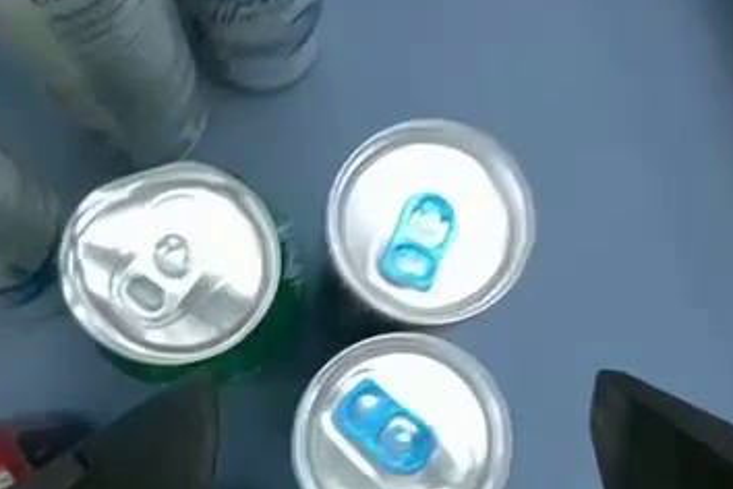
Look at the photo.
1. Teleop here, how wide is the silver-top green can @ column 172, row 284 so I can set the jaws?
5.3 centimeters
